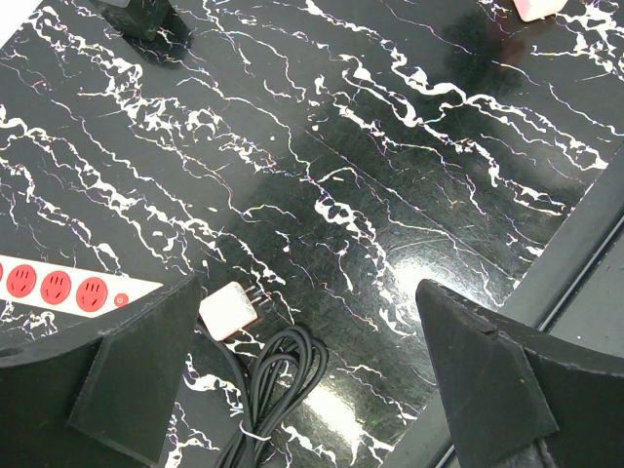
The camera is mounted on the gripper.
[request] Which way is the red-socket strip from the fingertips, left or right, and how far?
[reply] 26.6 cm left.
[request] Which way is the white plug from the fingertips, left or right, and how far?
[reply] 7.8 cm left.
[request] By how much should the gripper move forward to bring its tips level with the white plug?
[reply] Approximately 10.0 cm.
[request] If we only count the gripper's forward direction, how far is the red-socket strip from the fingertips?
[reply] Approximately 13.4 cm.
